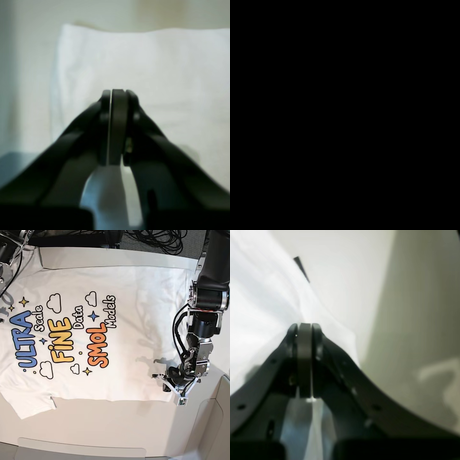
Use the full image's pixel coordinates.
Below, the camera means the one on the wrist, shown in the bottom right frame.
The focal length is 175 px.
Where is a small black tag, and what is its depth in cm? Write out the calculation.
Location: (301, 268)
Edges: (295, 257), (308, 281)
Apparent size = √((308 - 295)² + (281 - 257)²) = 27 px
Actual size ≈ 1.7 cm
Distance from the camera = focal length × actual size / apparent size = 175 × 1.7 / 27 = 11.0 cm
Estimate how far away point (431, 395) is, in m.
0.15
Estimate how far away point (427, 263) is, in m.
0.15
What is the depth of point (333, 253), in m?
0.12
